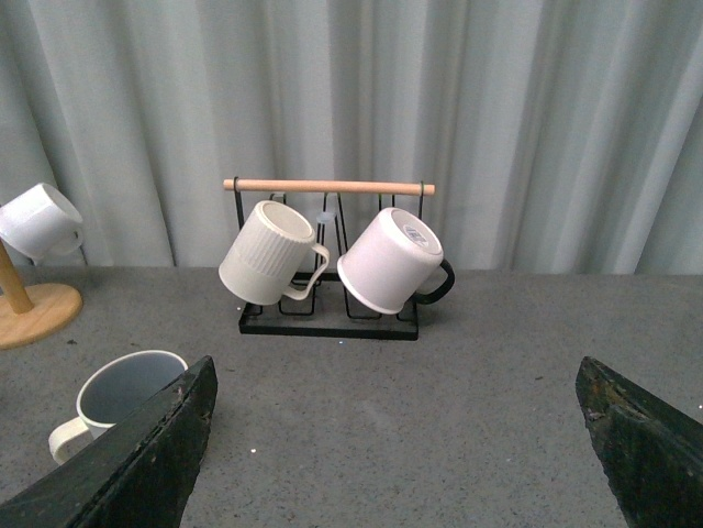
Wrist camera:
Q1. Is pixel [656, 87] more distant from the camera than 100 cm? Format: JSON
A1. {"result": false}

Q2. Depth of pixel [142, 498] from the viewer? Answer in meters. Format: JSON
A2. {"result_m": 0.070}

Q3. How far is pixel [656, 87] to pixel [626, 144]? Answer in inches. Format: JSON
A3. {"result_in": 3.1}

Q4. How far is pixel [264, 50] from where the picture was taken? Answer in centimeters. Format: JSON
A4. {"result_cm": 55.7}

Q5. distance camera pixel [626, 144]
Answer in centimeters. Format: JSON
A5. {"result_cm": 61.9}

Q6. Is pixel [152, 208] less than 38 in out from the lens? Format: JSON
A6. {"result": true}

